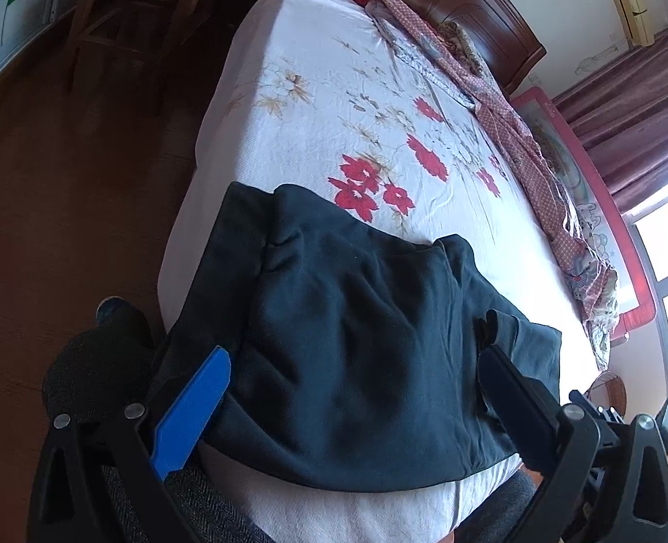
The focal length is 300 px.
the spot at pixel x=247, y=308 z distance from camera - 15.1 cm
straight-line distance the spot at pixel x=513, y=295 to the spot at pixel x=572, y=253 - 62.8 cm
estimated depth of the spot at pixel x=414, y=420 - 19.4 cm
depth of the spot at pixel x=572, y=253 - 81.2 cm
the spot at pixel x=513, y=295 depth - 46.6 cm
the spot at pixel x=563, y=100 depth value - 176.5 cm
the spot at pixel x=205, y=379 camera distance - 8.7 cm
depth to the spot at pixel x=363, y=316 - 20.5 cm
